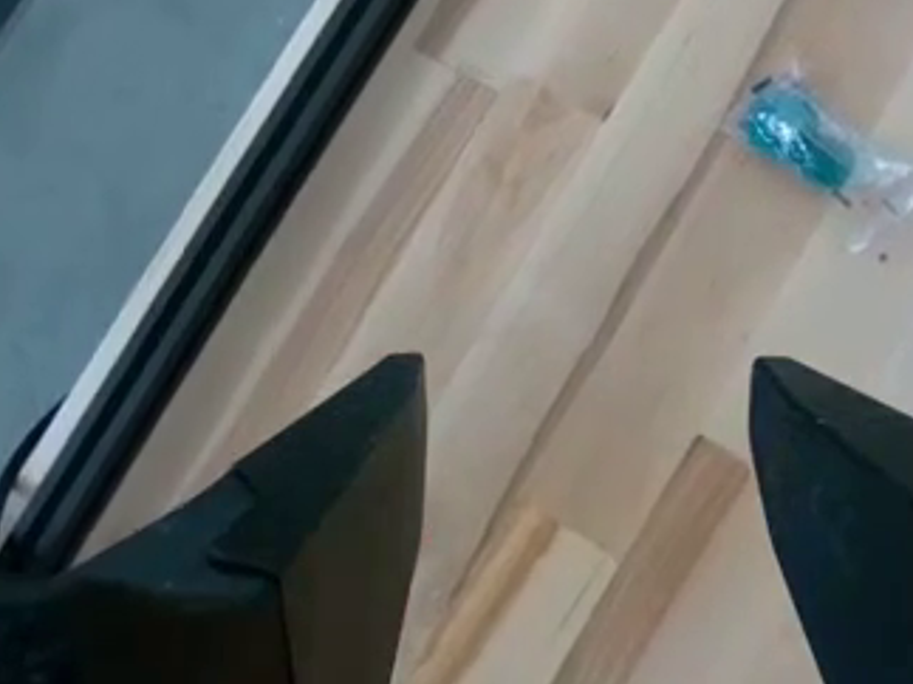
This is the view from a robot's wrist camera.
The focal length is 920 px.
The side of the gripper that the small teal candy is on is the right.
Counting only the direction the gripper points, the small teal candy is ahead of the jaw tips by 22.8 centimeters.
